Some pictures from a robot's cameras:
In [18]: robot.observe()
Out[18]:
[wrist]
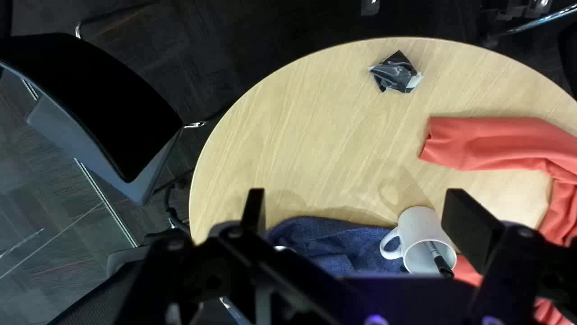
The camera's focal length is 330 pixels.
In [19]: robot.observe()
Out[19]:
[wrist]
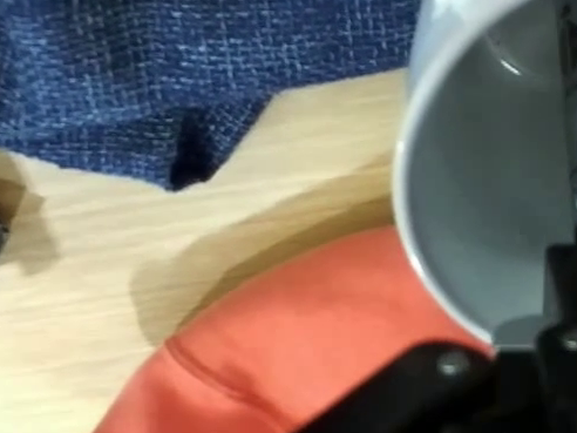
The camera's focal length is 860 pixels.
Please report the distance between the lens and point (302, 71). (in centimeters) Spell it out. twenty-five centimetres
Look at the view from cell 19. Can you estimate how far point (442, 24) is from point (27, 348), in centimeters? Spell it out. twenty-seven centimetres
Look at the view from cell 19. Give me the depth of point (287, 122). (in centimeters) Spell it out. twenty-nine centimetres
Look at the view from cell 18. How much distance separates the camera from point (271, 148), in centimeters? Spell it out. sixty-eight centimetres
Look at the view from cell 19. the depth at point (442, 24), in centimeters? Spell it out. fourteen centimetres
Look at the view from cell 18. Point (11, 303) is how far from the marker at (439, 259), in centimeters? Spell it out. two hundred ninety-nine centimetres
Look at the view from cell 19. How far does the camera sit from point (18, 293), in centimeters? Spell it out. thirty-five centimetres
